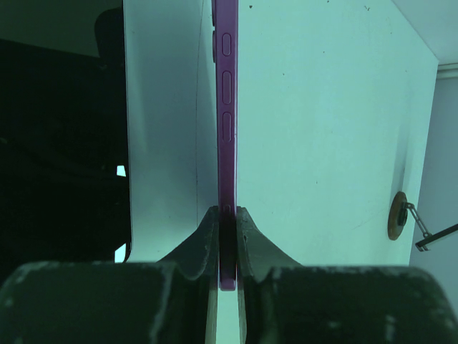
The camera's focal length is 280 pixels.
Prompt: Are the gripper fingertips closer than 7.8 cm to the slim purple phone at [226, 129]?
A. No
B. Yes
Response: B

